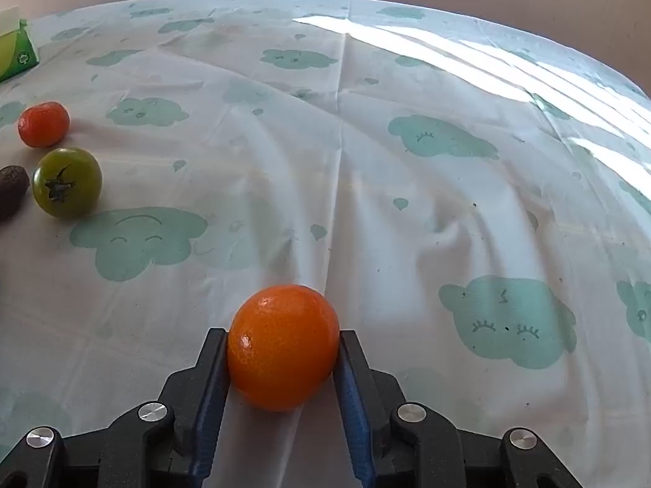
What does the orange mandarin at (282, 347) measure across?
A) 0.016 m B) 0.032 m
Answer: B) 0.032 m
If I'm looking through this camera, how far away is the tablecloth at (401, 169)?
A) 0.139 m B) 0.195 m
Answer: B) 0.195 m
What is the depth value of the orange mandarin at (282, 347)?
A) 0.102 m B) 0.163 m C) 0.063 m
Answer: A) 0.102 m
